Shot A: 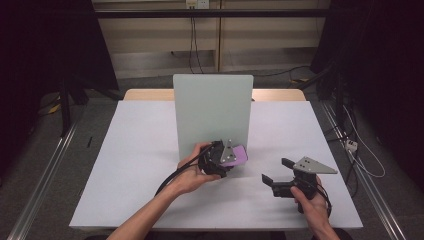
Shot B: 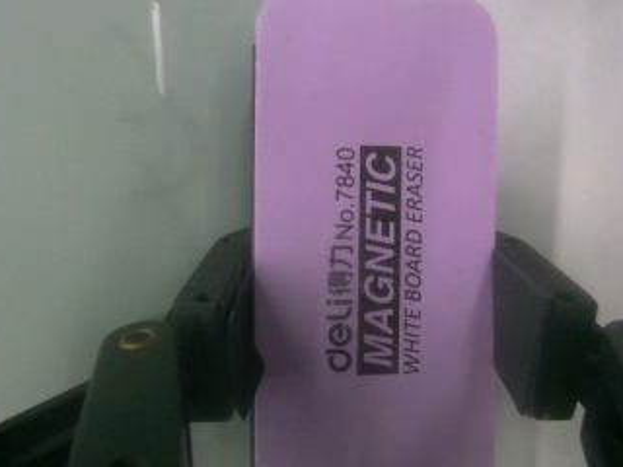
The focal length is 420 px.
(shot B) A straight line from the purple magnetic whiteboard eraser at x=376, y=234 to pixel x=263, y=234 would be 2 centimeters long.
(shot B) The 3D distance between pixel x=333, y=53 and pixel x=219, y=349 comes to 6 centimeters.
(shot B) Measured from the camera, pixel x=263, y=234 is 8 centimeters away.
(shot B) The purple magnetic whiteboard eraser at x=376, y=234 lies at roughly 8 centimeters from the camera.
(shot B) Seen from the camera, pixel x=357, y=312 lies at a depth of 8 centimeters.
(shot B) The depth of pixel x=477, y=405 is 8 centimeters.
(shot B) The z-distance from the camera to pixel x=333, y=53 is 8 centimeters.
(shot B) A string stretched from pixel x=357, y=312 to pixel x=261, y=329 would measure 2 centimeters.
